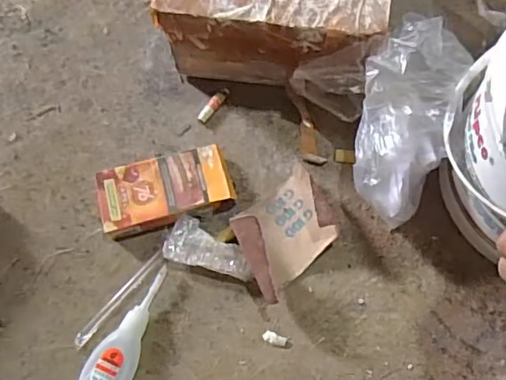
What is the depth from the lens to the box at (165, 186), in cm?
42.8
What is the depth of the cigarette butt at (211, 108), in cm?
46.0
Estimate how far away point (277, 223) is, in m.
0.385
